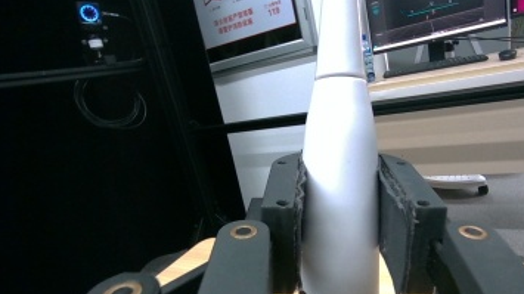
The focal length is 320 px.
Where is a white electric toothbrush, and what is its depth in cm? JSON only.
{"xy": [337, 176], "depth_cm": 9.5}
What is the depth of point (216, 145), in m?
1.365
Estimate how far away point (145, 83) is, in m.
1.316
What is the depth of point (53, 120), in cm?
105.3
